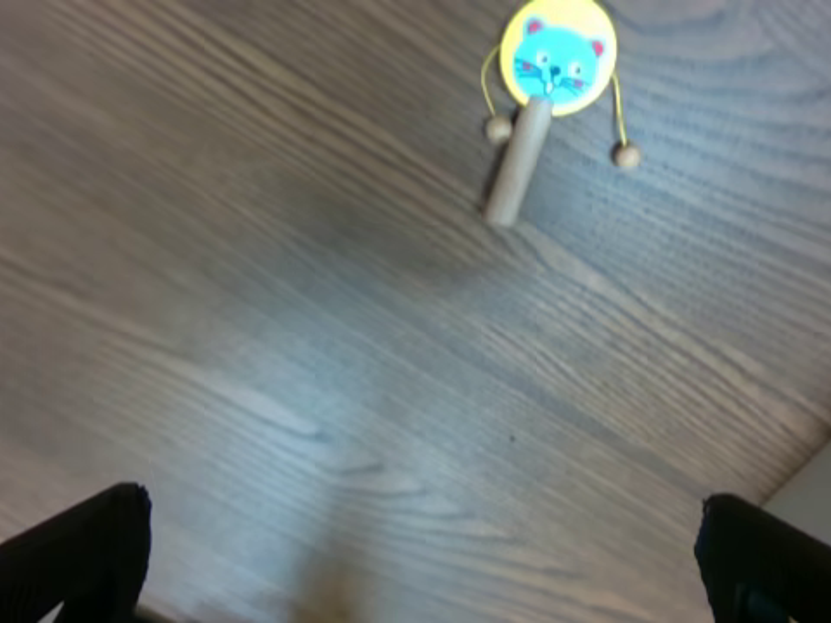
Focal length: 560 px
Q1. Do you need to move left to be aligned with the wooden handle @ (523,149)? Return a boolean.
A1. False

Q2. How far ahead, along the approach direction, is the wooden handle @ (523,149) from the gripper fingers? Report lengths in mm. Digits only.
A2. 185

